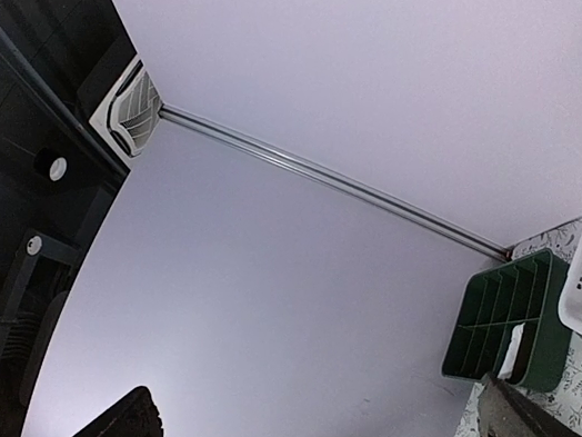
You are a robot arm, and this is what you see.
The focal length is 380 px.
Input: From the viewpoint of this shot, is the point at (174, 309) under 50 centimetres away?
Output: no
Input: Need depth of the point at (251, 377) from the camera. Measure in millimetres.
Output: 769
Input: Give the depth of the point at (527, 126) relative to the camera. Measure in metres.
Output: 0.450
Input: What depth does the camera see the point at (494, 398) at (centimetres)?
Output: 8.3
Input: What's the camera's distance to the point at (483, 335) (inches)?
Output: 26.7
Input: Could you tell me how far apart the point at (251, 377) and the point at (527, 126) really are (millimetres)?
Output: 706
